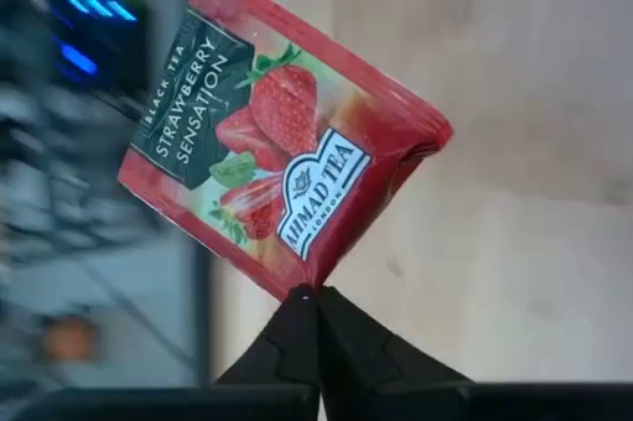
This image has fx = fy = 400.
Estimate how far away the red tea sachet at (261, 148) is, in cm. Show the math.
Actual size: about 6.4 cm
Edge pixels: (196, 239), (338, 44)
Apparent size = sqrt((338 - 196)^2 + (239 - 44)^2) = 241 px
Depth = focal length * actual size / apparent size = 400 * 6.4 / 241 = 10.6 cm
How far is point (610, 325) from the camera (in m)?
0.141
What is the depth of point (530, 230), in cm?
15.6
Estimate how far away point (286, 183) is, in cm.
10.0
